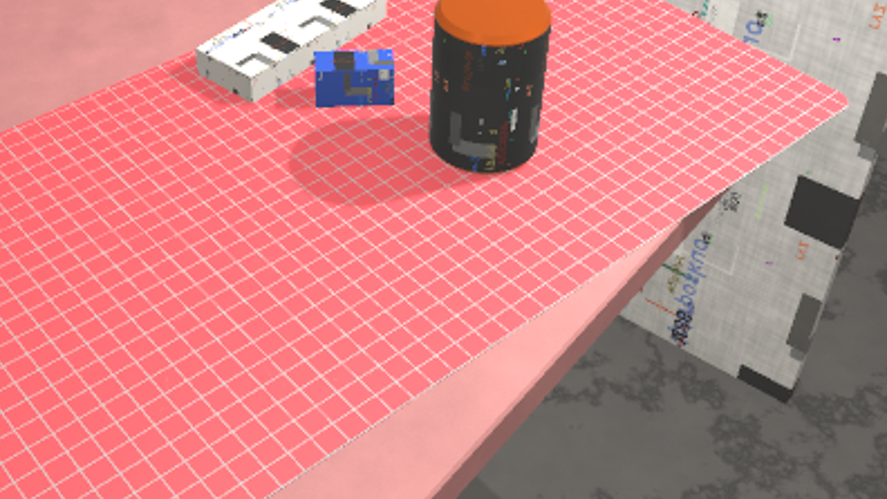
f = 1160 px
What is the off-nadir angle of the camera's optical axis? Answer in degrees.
46
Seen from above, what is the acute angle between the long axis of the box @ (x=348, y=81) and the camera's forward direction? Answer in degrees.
82
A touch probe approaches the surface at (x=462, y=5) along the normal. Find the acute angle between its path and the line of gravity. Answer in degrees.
0
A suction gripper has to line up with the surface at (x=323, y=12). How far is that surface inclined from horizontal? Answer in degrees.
0
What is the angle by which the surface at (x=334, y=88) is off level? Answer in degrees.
90
